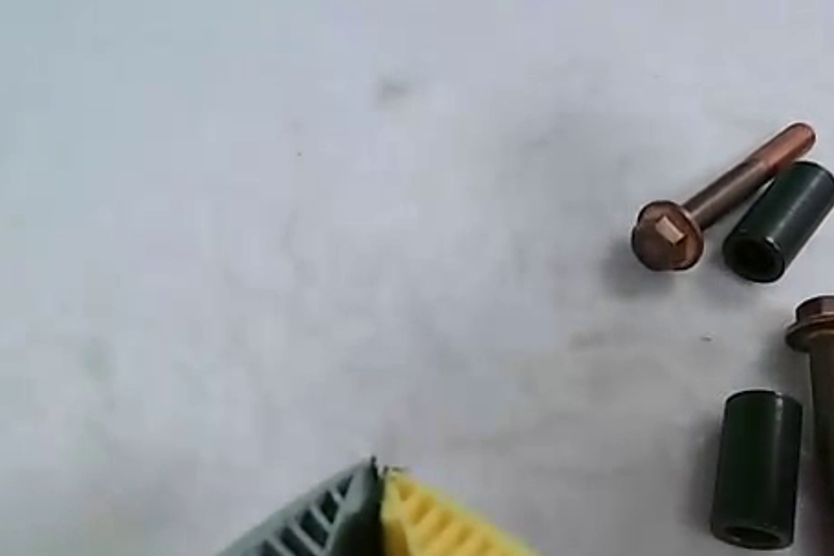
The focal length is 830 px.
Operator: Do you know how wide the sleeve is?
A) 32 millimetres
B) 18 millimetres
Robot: B) 18 millimetres
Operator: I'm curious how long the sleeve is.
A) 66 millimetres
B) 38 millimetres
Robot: B) 38 millimetres
